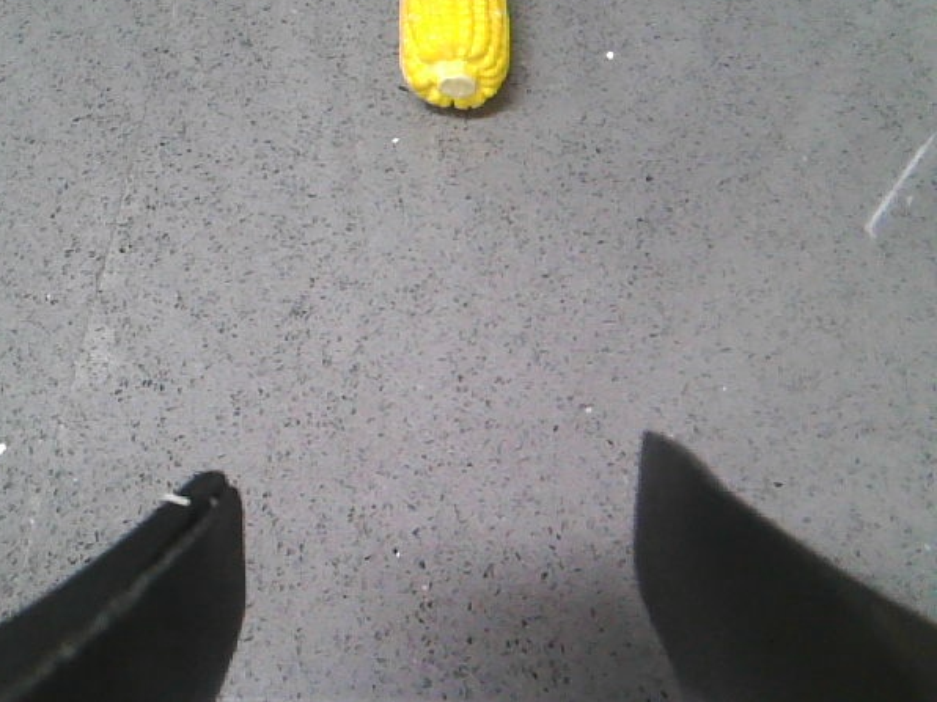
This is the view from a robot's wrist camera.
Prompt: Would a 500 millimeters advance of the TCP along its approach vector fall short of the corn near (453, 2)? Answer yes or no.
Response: no

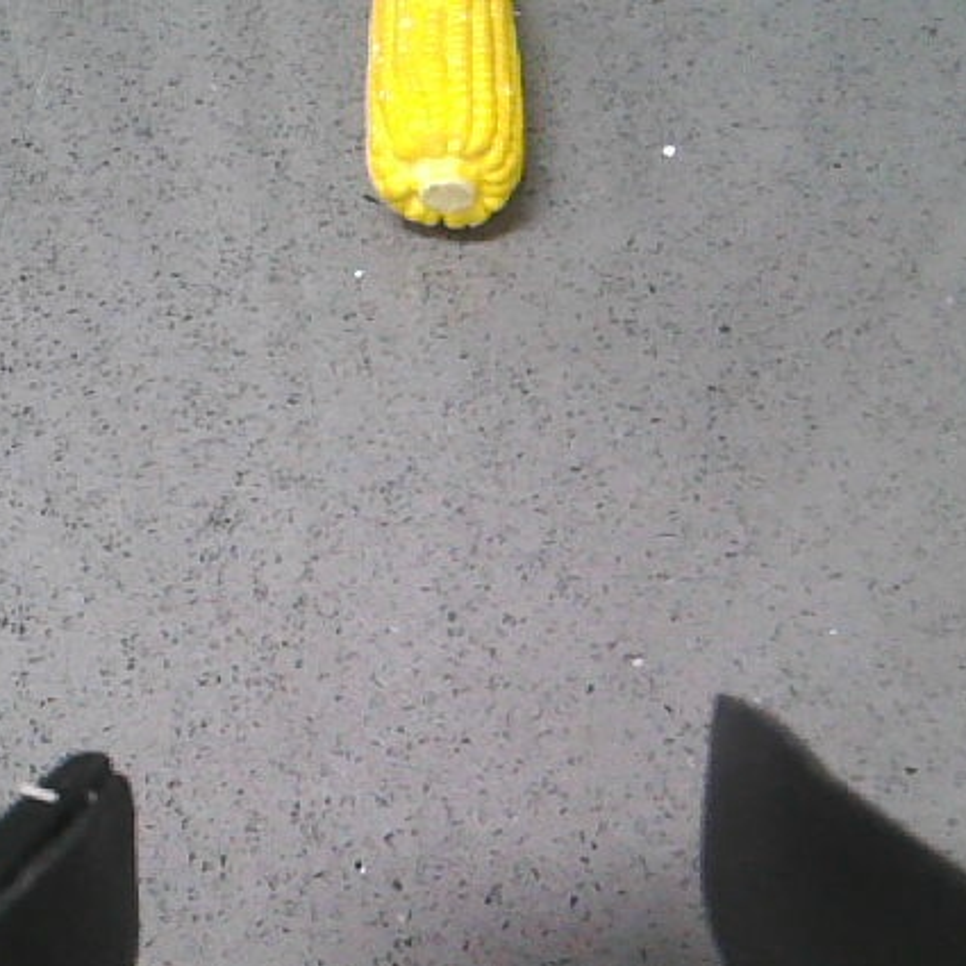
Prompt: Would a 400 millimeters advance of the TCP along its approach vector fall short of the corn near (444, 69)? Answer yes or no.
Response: no

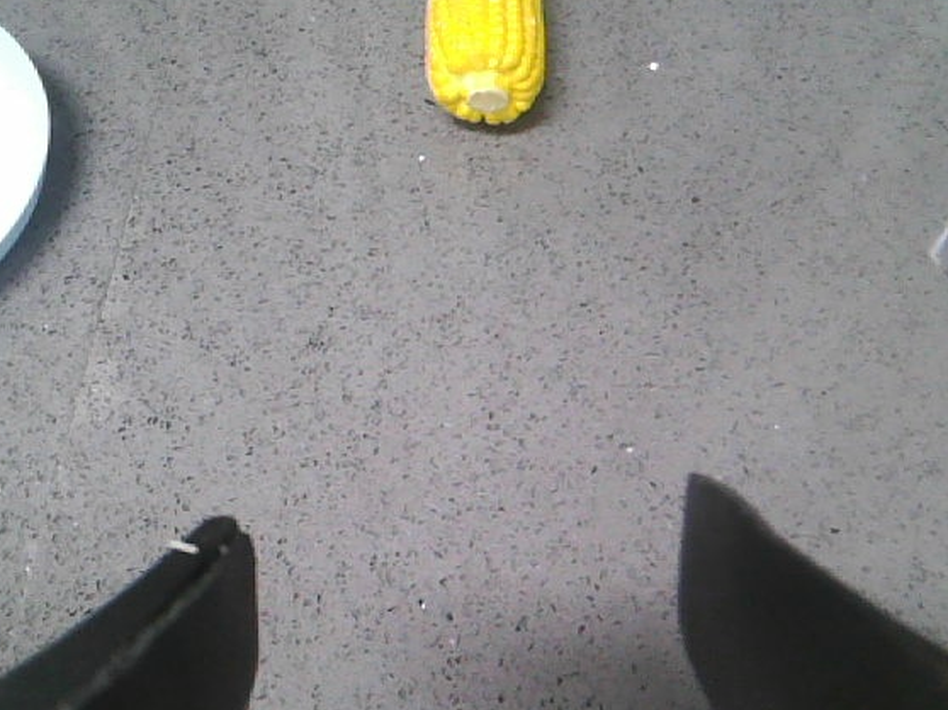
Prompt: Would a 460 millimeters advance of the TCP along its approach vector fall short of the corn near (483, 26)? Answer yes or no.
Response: no

